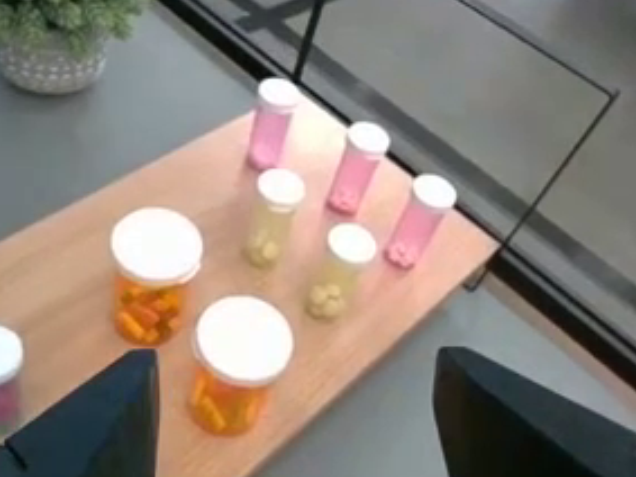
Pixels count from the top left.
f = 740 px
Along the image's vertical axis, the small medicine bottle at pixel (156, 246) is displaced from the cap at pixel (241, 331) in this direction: up.
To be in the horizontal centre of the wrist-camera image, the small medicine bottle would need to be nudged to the right.
